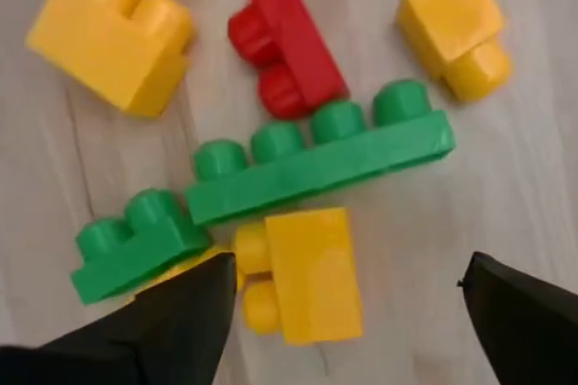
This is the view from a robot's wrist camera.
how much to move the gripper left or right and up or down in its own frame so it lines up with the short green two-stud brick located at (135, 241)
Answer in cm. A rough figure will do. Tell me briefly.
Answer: You'd move 10 centimetres to the left and 3 centimetres down.
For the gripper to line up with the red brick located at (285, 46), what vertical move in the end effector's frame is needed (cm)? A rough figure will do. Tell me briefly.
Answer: Offset is 6 centimetres up.
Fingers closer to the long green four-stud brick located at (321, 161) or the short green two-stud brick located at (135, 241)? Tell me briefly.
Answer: Closer one's the long green four-stud brick.
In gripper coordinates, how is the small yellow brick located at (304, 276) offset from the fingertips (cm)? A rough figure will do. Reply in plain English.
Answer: 2 centimetres to the left, 4 centimetres down and 6 centimetres forward from the fingertips.
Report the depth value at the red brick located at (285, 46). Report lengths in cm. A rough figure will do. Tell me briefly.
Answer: Maybe 18 centimetres.
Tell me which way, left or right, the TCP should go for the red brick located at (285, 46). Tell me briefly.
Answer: Looks like left.
